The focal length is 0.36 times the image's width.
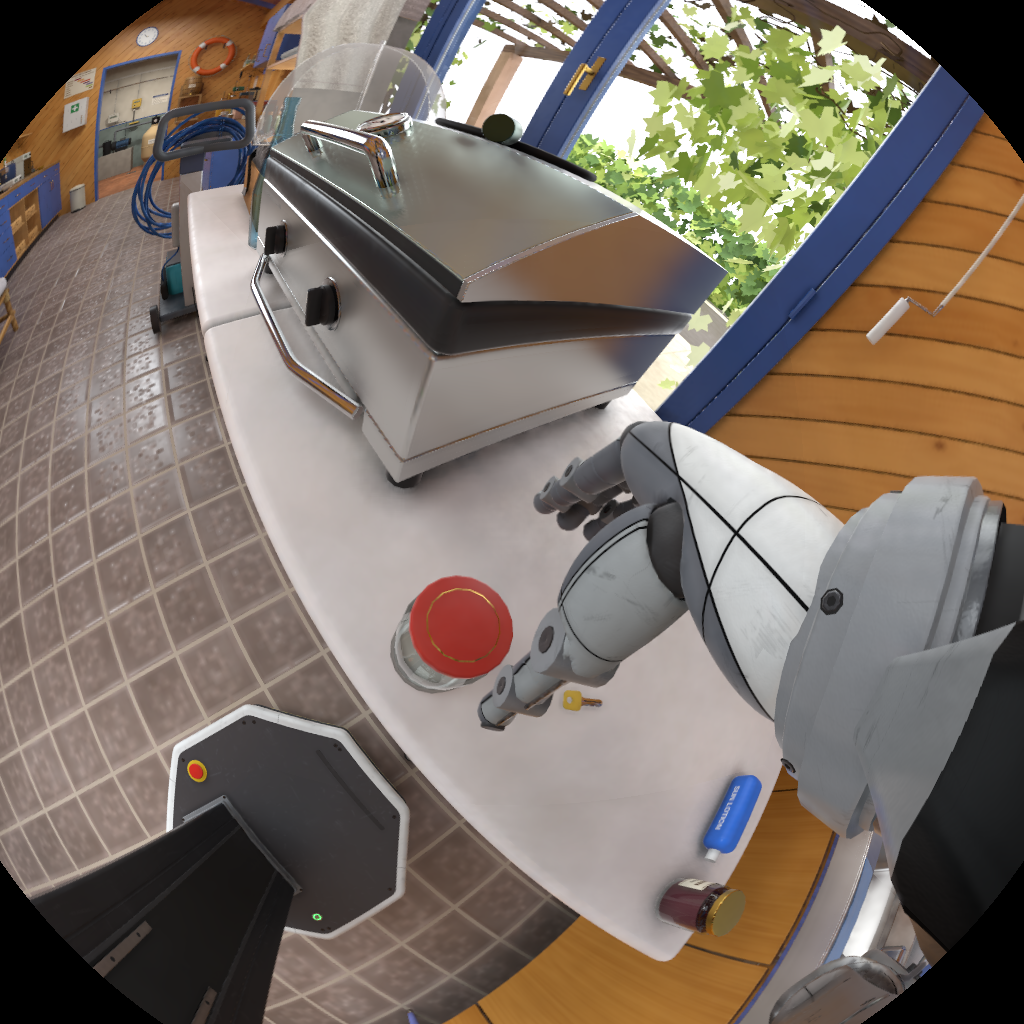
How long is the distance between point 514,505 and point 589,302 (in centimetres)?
25.7

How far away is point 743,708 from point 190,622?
1.308 meters

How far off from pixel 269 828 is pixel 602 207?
3.448 feet

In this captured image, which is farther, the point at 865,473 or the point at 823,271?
the point at 865,473

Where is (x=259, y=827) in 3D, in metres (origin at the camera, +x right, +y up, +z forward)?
(-0.500, -0.625, 0.426)

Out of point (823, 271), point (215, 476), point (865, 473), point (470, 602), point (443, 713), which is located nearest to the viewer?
point (470, 602)

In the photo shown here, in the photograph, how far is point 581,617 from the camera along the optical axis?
9.4cm

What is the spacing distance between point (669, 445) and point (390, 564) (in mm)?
322

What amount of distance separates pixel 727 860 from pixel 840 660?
598 mm

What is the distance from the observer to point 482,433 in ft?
1.330

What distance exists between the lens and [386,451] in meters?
0.354

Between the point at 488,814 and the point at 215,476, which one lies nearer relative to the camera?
the point at 488,814

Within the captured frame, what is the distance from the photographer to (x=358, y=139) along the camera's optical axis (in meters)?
0.196

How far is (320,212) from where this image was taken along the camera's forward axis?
27.6cm

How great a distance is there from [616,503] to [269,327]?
0.479 meters

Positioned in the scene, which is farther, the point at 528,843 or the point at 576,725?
the point at 576,725

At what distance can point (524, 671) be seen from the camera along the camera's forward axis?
0.409ft

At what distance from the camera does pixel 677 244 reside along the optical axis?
0.288m

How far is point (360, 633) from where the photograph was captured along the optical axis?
31.5 cm

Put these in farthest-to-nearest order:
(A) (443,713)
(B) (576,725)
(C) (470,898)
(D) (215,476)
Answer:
1. (D) (215,476)
2. (C) (470,898)
3. (B) (576,725)
4. (A) (443,713)

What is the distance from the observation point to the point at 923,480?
3.3cm

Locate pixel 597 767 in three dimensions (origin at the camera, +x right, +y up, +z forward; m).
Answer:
(0.092, -0.273, 0.328)

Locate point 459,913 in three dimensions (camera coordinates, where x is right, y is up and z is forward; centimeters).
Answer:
(-14.8, -113.3, 60.5)
